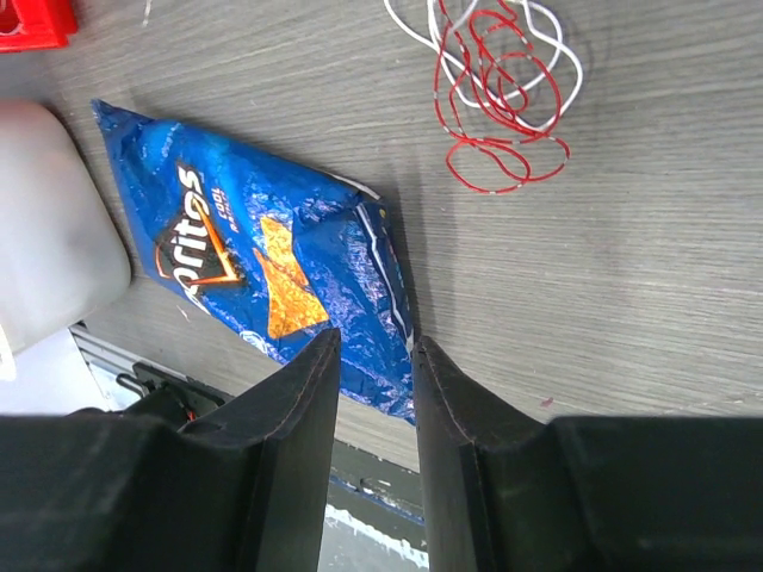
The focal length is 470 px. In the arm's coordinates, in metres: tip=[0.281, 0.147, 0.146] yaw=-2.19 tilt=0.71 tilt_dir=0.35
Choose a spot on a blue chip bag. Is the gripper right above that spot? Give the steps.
Blue chip bag: pixel (277, 244)
Where the gripper would land: (522, 223)
Offset right in the image ≈ -0.159 m
Offset up in the image ≈ -0.044 m
Image right, in the arm's axes = (cos(yaw), sin(yaw)) = (cos(-2.19), sin(-2.19)) = (-0.580, -0.814)
Image up, in the arm's axes = (-sin(yaw), cos(yaw)) = (0.814, -0.580)
Move = offset right × image right + offset up × image up = -0.159 × (-0.580, -0.814) + (-0.044) × (0.814, -0.580) = (0.056, 0.155) m
Goal = tip + move = (0.281, 0.147) + (0.056, 0.155) = (0.337, 0.302) m
Distance to move = √(0.056² + 0.155²) = 0.165 m
Lined up (within 0.02 m)? 0.165 ≥ 0.02, so no
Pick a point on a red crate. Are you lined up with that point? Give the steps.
Red crate: pixel (32, 24)
Where the gripper would land: (522, 223)
Offset right in the image ≈ -0.379 m
Offset up in the image ≈ 0.092 m
Image right, in the arm's axes = (cos(yaw), sin(yaw)) = (cos(-2.19), sin(-2.19)) = (-0.580, -0.814)
Image up, in the arm's axes = (-sin(yaw), cos(yaw)) = (0.814, -0.580)
Move = offset right × image right + offset up × image up = -0.379 × (-0.580, -0.814) + 0.092 × (0.814, -0.580) = (0.295, 0.255) m
Goal = tip + move = (0.281, 0.147) + (0.295, 0.255) = (0.576, 0.402) m
Distance to move = √(0.295² + 0.255²) = 0.390 m
Lined up (within 0.02 m)? 0.390 ≥ 0.02, so no
